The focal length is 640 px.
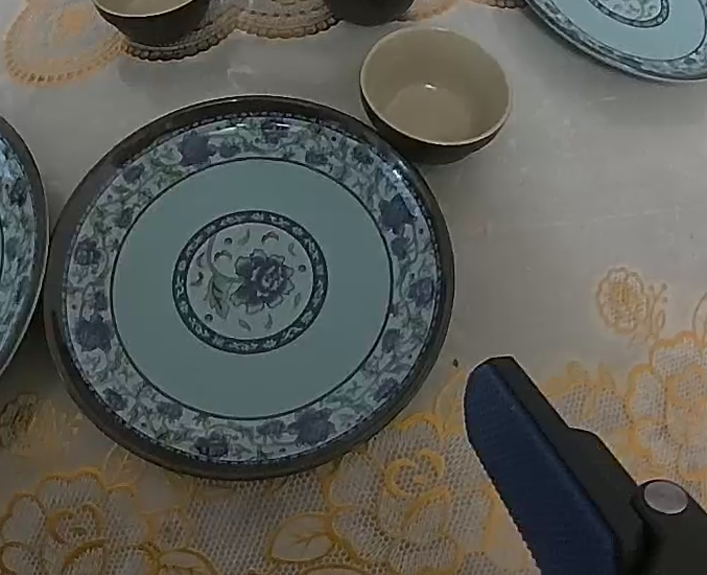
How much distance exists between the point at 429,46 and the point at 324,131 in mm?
57

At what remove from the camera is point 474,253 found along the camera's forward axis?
24.6 centimetres

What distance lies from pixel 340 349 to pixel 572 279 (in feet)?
0.314

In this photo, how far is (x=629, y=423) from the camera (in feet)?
0.732

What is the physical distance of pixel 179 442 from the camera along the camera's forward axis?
203 mm

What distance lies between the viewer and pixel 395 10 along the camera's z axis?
27.1cm

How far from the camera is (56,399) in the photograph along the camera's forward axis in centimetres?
21.6

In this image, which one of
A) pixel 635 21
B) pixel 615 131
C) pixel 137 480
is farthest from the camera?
pixel 635 21

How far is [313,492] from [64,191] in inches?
6.24

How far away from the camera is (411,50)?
0.250 metres

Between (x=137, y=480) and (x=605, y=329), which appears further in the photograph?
(x=605, y=329)

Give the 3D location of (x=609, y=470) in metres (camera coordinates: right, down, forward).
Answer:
(0.036, 0.026, 0.082)

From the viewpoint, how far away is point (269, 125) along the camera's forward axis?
250mm

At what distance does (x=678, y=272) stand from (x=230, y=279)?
7.21 inches

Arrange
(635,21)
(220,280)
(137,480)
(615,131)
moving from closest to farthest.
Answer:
(137,480), (220,280), (615,131), (635,21)

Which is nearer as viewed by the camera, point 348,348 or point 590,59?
point 348,348

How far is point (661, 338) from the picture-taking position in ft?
0.774

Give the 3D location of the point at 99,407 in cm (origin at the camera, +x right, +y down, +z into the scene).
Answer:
(-8.3, 4.2, 20.2)

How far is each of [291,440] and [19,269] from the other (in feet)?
0.397

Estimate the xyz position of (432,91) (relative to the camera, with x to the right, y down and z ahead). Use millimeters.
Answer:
(35, -81, 262)

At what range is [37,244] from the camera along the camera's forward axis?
21.8 centimetres

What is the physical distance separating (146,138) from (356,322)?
0.362 feet

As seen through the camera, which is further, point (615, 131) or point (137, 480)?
point (615, 131)
